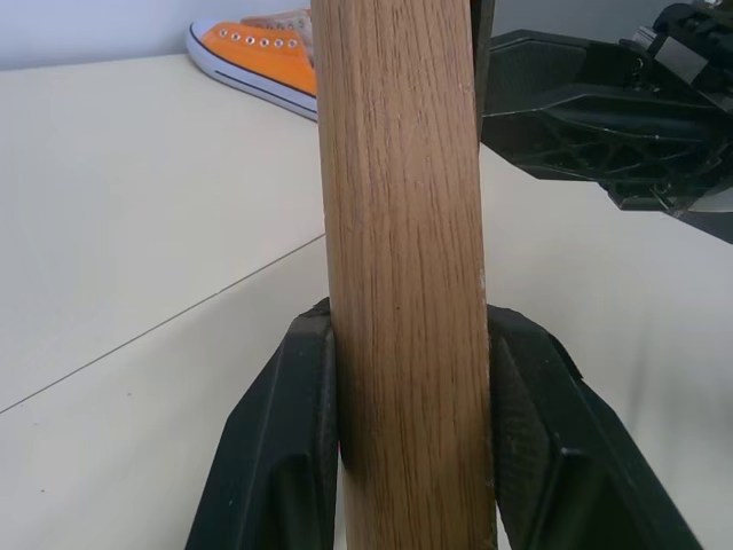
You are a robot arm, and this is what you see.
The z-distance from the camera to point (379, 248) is 78 mm.
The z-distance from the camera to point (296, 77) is 529 mm.
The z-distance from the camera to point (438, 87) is 82 mm.
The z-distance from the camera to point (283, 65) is 534 mm.
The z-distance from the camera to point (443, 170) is 81 mm.
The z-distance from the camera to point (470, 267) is 78 mm.
